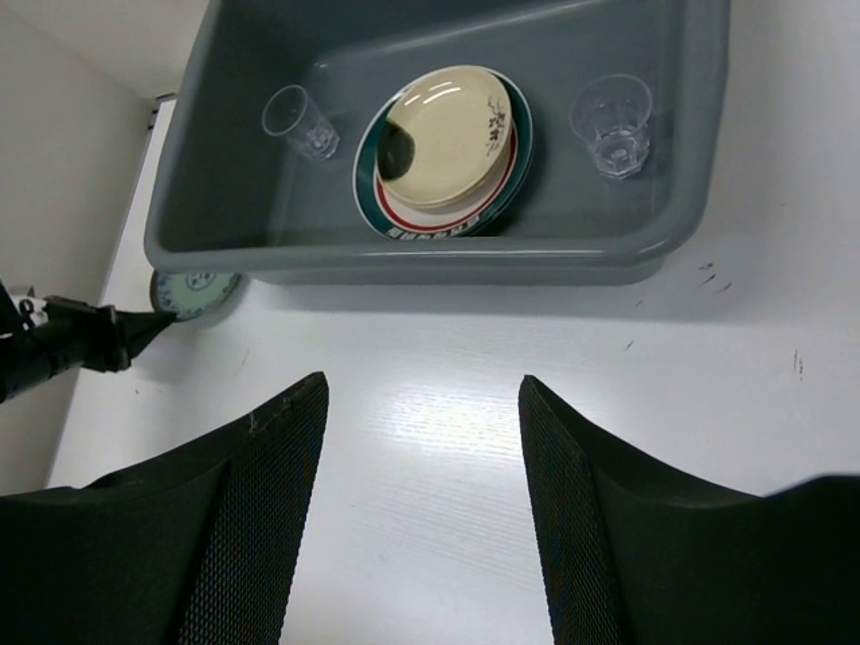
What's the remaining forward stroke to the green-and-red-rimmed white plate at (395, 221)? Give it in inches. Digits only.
13.7
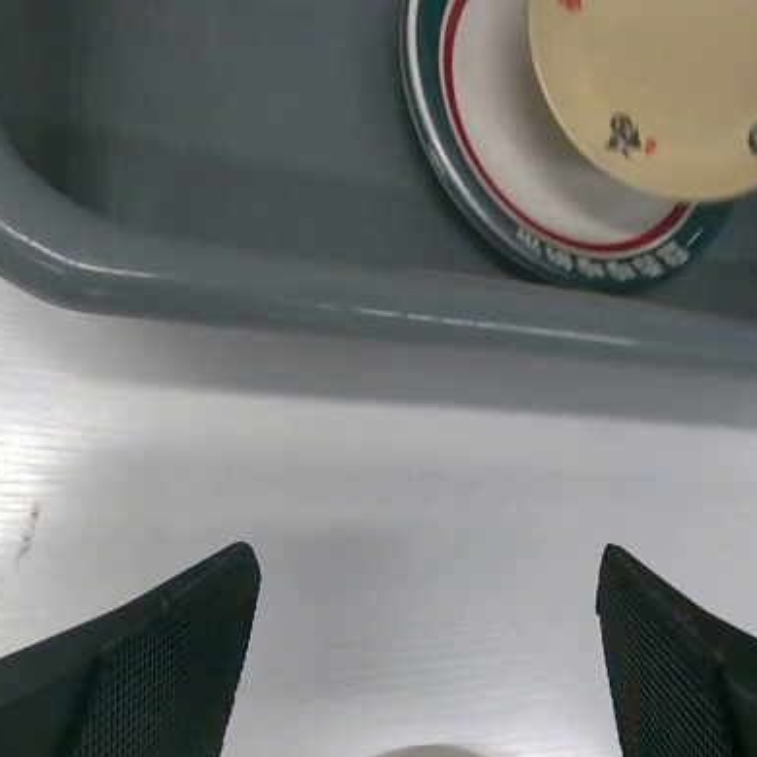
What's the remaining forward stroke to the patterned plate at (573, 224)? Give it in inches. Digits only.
10.0
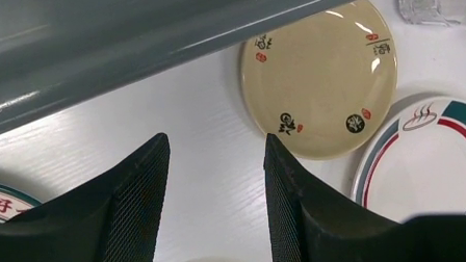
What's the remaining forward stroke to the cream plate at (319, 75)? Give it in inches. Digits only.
6.4
